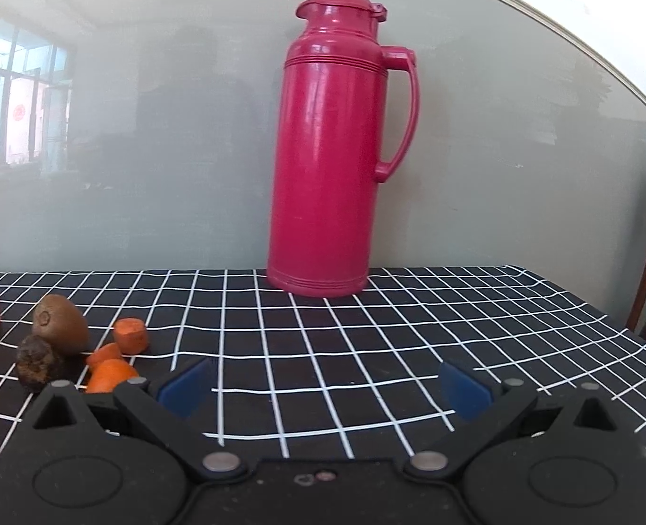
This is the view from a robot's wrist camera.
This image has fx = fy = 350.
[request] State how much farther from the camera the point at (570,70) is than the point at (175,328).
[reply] 247 millimetres
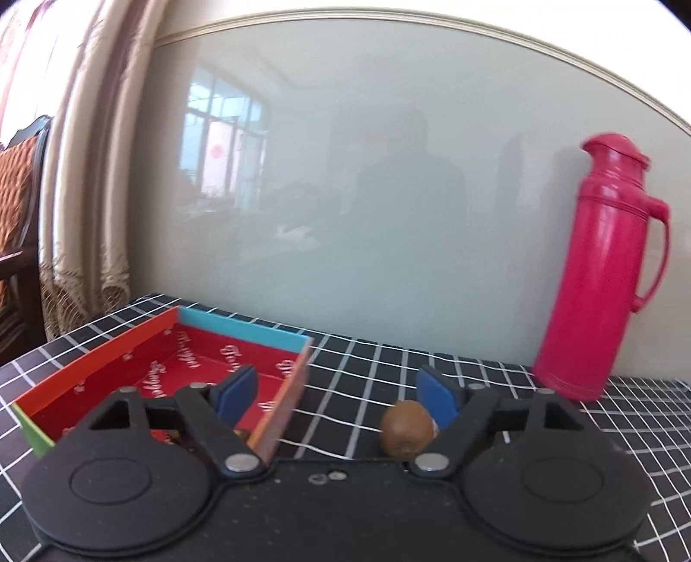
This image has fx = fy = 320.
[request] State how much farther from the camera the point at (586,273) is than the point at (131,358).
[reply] 77 millimetres
